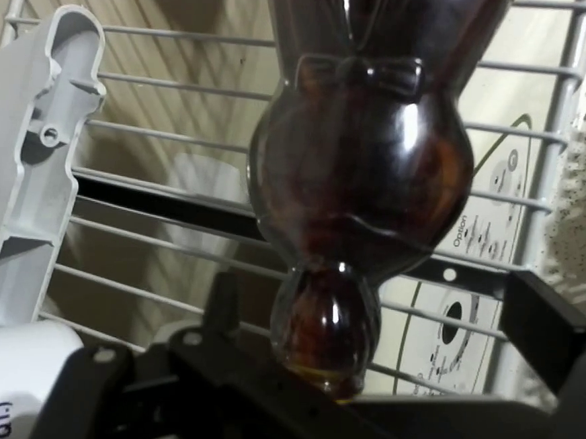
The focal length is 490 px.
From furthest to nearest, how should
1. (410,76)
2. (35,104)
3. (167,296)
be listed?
(167,296), (35,104), (410,76)

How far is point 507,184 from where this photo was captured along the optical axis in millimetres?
409

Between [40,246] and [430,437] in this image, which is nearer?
[430,437]

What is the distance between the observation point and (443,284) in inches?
7.92

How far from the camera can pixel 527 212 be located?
0.189 metres

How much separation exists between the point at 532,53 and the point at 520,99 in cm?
3.8

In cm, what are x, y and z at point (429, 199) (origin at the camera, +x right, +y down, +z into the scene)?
(4.4, -0.6, 16.2)

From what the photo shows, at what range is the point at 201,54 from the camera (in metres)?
0.524

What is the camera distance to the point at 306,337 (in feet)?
0.537

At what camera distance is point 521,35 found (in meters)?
0.403

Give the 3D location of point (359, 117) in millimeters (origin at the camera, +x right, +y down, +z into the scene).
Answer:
(22, -33, 161)

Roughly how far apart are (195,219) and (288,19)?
0.344 ft

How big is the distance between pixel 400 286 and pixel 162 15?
0.324 m

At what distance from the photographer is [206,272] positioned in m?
0.601

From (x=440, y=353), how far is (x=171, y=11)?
387 millimetres

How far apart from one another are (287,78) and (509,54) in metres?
0.289

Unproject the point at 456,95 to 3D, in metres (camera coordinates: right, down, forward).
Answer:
(0.057, -0.043, 0.173)

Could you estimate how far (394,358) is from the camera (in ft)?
1.137

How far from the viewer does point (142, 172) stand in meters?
0.474

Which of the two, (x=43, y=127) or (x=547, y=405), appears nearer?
(x=43, y=127)

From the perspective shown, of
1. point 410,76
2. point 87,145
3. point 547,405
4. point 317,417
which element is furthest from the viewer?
point 547,405

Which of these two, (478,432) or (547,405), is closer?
(478,432)

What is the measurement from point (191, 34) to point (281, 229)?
375 mm
